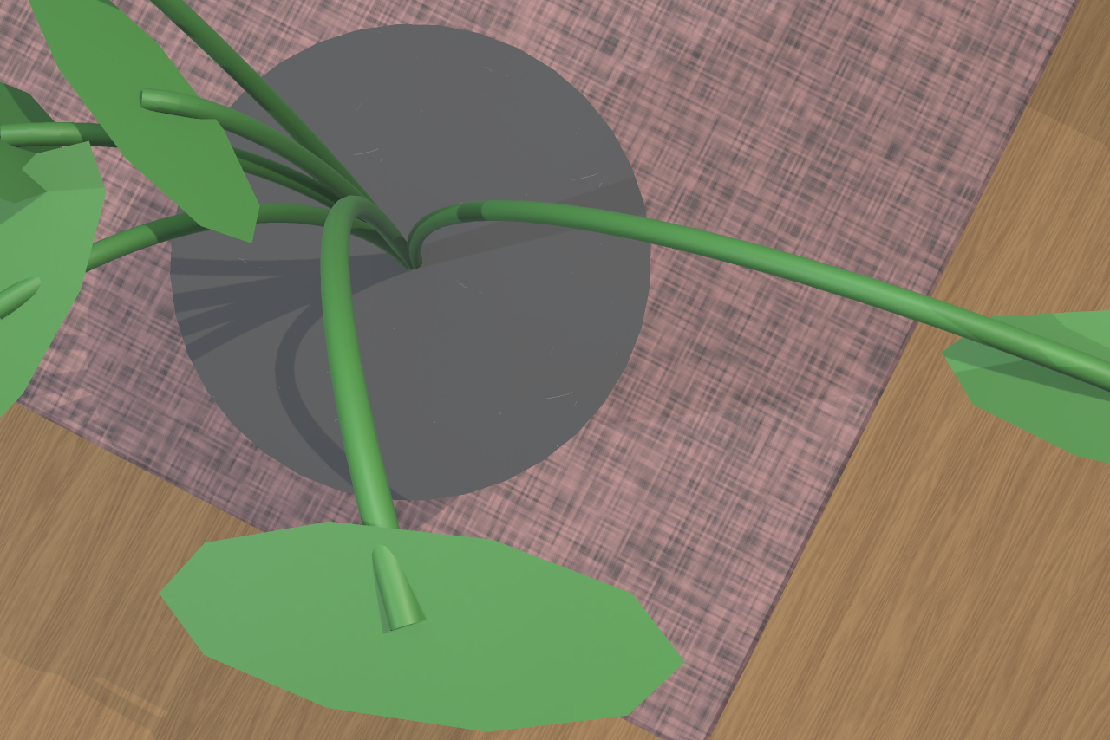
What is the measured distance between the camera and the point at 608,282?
1.565ft

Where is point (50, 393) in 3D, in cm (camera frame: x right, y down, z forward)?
(-17.3, 0.8, 59.5)

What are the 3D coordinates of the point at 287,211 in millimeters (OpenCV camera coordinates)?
(-53, -31, 343)

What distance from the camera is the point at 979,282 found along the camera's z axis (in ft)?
3.968

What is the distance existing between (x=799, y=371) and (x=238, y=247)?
0.688 feet

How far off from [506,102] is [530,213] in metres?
0.178

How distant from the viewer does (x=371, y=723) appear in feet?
3.893

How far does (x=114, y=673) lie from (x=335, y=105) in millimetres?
800

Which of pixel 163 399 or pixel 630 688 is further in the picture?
pixel 163 399

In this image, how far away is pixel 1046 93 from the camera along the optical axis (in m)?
1.220

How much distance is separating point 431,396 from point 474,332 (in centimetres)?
2.1

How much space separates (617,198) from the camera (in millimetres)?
479

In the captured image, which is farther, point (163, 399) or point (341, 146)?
point (163, 399)

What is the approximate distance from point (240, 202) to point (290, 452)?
18.7 centimetres

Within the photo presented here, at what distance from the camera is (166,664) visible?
1.190 m

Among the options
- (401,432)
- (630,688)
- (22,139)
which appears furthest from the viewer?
(401,432)

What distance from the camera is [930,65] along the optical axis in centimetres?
60.3

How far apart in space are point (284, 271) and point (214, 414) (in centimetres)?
13.1

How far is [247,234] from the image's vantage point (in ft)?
0.955

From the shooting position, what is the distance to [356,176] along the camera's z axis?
0.479 metres

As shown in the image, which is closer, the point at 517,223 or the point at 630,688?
the point at 630,688

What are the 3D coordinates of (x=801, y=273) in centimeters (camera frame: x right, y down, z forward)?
(3.7, -1.5, 26.2)

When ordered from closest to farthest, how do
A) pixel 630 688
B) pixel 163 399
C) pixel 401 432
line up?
1. pixel 630 688
2. pixel 401 432
3. pixel 163 399
